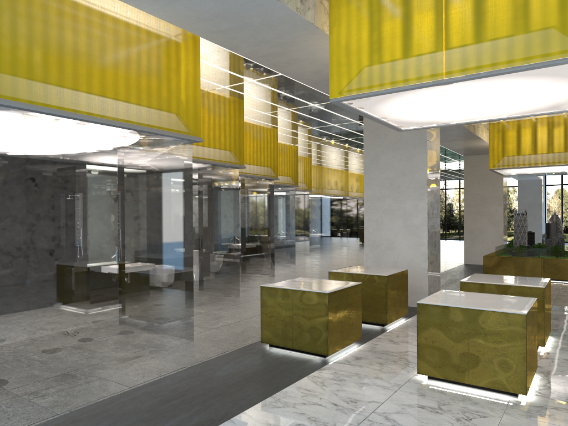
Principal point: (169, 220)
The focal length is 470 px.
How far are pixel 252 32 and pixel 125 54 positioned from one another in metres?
2.07

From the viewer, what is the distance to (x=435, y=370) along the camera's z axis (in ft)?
22.1

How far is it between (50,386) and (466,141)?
1894cm

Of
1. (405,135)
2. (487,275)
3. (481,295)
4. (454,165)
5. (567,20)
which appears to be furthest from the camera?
(454,165)

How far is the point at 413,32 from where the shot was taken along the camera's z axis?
6.35 m

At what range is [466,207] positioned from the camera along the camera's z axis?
23508 mm

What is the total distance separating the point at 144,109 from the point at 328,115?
1046 cm

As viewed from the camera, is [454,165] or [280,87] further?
[454,165]

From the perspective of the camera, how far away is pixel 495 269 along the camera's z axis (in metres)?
18.1

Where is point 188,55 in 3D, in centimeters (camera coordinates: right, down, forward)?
(39, -309, 890)

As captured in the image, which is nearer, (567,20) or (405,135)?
(567,20)

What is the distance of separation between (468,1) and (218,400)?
5985 millimetres

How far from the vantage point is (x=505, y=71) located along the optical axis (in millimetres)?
5681

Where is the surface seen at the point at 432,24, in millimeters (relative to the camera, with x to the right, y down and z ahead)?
(3459, -2561, 6200)

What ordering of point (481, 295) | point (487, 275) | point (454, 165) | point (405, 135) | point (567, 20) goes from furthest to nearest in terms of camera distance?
point (454, 165), point (405, 135), point (487, 275), point (481, 295), point (567, 20)

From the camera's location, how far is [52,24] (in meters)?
6.67

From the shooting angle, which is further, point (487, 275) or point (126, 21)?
point (487, 275)

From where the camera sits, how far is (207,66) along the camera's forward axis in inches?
434

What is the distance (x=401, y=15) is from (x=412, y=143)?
6.91 m

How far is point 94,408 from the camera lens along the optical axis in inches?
235

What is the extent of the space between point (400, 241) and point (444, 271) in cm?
966

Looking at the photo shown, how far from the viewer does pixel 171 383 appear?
684 cm

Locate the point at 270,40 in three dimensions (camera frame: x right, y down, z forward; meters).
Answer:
(1.72, -3.02, 7.95)
